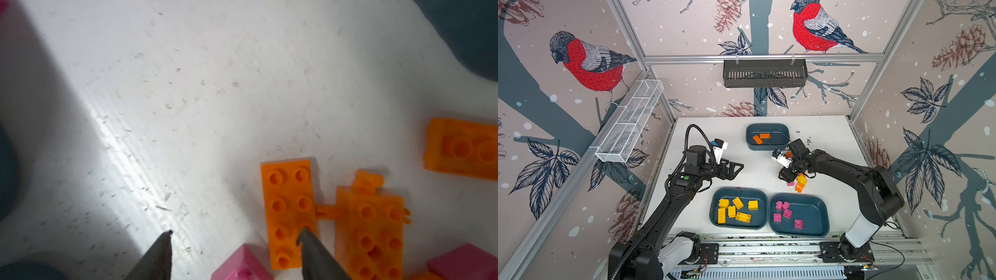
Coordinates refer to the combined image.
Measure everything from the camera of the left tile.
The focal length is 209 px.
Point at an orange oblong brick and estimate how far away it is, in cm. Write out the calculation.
Location: (289, 213)
Endpoints: (266, 217), (316, 212)
Apparent span = √((316 − 266)² + (217 − 212)²) = 50 px
Actual span ≈ 3.2 cm
Distance = focal length × actual span ÷ apparent span = 209 × 3.2 ÷ 50 = 13.4 cm
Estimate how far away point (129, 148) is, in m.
0.15
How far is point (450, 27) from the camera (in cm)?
12.7
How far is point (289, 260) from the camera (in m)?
0.13
